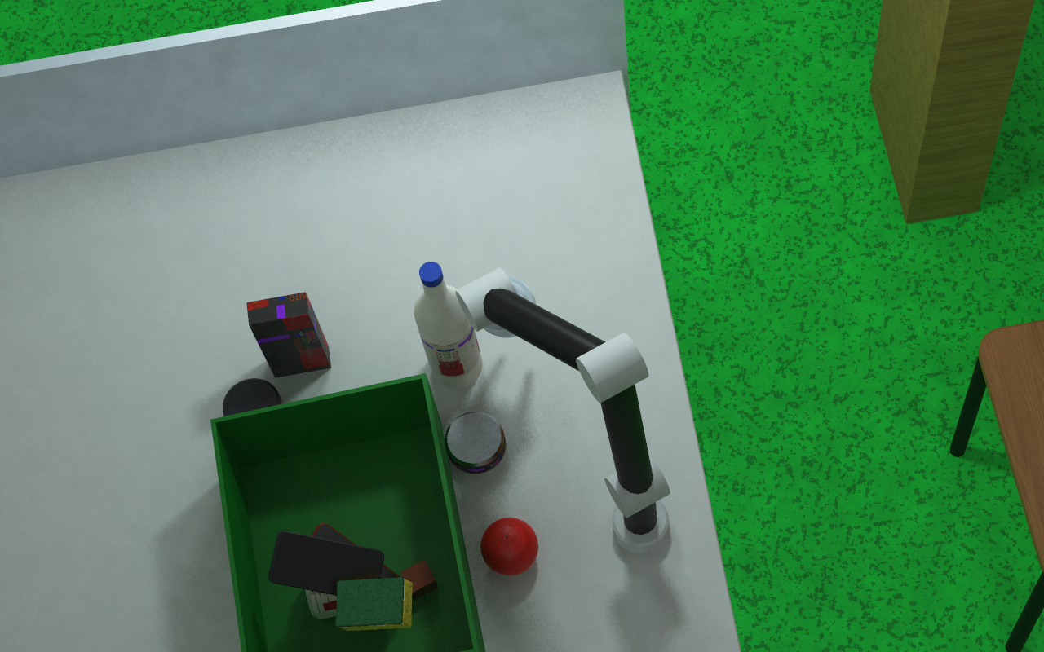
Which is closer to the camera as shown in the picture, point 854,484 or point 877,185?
point 854,484

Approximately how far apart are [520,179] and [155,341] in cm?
60.2

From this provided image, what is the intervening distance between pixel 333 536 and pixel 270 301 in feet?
1.140

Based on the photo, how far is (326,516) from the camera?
271.9cm

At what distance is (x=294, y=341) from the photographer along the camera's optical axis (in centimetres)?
272.7

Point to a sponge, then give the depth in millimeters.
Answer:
(373,604), 2489 millimeters

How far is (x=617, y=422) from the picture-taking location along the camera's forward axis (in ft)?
7.672

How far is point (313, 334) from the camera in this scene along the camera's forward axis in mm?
2715

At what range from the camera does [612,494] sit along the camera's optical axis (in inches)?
100.00

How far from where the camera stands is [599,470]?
8.912 ft

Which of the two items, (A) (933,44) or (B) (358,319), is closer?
(B) (358,319)

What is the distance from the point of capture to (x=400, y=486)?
2.728 meters

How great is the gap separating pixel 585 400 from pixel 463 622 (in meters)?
0.369

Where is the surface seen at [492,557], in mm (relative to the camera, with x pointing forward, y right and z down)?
(2610, -40, 314)

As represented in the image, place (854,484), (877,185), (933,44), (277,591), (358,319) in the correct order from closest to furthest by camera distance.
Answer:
(277,591), (358,319), (933,44), (854,484), (877,185)

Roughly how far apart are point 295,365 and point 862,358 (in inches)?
50.60

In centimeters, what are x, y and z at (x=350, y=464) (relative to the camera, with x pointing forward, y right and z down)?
(275.0, -24.6, 19.8)

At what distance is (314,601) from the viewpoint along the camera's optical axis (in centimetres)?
259.1

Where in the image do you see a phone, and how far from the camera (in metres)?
(320,562), 2.541 metres
